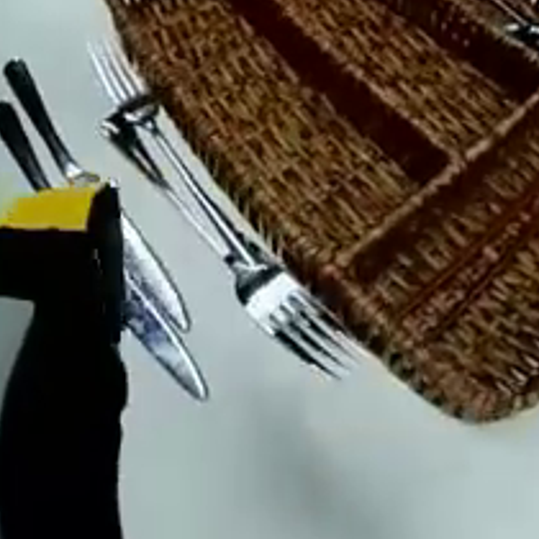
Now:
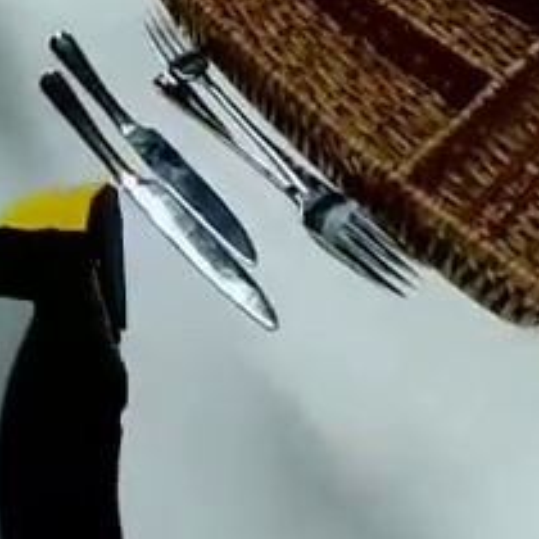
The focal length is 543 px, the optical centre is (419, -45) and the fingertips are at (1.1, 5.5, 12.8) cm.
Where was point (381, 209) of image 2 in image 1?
[320, 292]
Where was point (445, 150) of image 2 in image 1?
[394, 233]
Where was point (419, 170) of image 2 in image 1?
[360, 258]
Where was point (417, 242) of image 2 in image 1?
[354, 330]
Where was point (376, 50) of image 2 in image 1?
[334, 107]
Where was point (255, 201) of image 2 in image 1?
[192, 265]
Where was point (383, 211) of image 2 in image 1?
[322, 295]
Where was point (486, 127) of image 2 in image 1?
[442, 208]
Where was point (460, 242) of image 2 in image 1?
[395, 345]
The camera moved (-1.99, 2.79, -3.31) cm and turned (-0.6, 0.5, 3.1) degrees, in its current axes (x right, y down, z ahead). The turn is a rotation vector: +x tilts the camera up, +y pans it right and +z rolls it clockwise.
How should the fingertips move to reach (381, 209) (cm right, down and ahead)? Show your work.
Match in image 1: (320, 292)
Lens distortion: too large to triangulate
Depth: about 23.3 cm
Right of the camera: about -1.8 cm
Down from the camera: about 11.9 cm
From the fingertips = (right, down, depth) - fingertips = (-1.8, 11.9, 23.3) - (1.1, 5.5, 12.8) = (-2.9, 6.4, 10.5) cm
Between the fingers? no
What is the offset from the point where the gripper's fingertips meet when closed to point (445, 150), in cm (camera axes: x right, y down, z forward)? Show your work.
Match in image 1: (394, 233)
Lens distortion: too large to triangulate
Depth: about 24.5 cm
Right of the camera: about 1.2 cm
Down from the camera: about 9.2 cm
From the fingertips = (right, down, depth) - fingertips = (1.2, 9.2, 24.5) - (1.1, 5.5, 12.8) = (0.1, 3.7, 11.7) cm
Between the fingers? no
